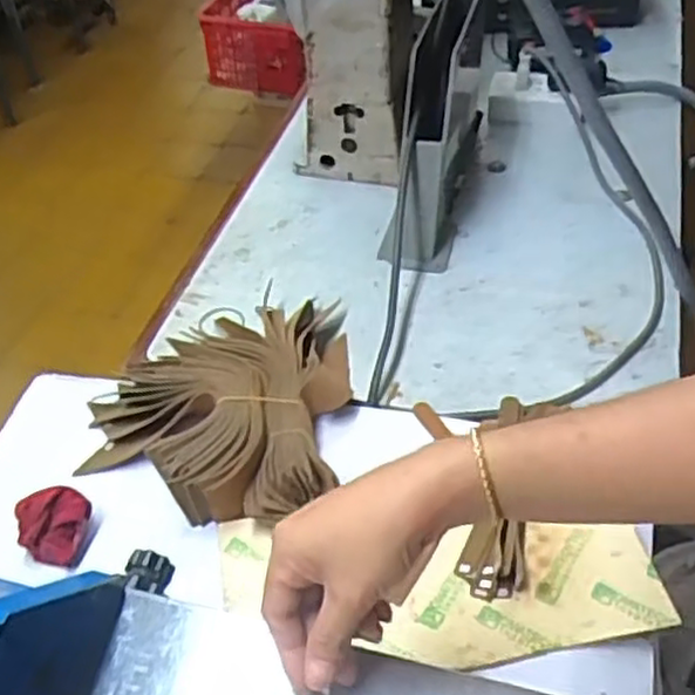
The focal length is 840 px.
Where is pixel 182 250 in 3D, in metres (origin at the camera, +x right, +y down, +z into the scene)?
(-0.436, -0.257, 2.198)

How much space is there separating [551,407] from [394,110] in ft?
1.337

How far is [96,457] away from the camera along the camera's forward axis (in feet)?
2.393

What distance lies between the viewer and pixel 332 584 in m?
0.411

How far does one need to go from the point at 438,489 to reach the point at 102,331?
182.3cm

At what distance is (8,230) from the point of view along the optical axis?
2.145m

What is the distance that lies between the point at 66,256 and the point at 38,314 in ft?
0.590

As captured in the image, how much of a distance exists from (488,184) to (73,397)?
0.543 metres

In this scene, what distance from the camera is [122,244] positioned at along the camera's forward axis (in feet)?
7.174

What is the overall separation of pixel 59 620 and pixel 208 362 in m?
0.340

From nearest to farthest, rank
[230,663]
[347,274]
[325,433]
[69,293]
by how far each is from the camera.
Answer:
1. [230,663]
2. [325,433]
3. [347,274]
4. [69,293]

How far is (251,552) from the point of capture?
65.1 cm

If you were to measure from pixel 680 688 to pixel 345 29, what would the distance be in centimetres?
101.4

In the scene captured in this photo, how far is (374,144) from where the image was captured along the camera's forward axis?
984mm

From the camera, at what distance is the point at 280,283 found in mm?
884

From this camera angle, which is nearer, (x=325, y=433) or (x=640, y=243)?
(x=325, y=433)

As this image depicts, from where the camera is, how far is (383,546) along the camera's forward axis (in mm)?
401

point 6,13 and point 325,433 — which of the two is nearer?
point 325,433

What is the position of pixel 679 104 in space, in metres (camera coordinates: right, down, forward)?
(0.429, -0.314, 1.087)

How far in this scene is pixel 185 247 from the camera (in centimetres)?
221.5

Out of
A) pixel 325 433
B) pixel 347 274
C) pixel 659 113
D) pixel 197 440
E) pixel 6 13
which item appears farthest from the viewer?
pixel 6 13

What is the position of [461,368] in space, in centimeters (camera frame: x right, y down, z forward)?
(10.7, 2.0, 78.9)

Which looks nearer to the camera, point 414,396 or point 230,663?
point 230,663
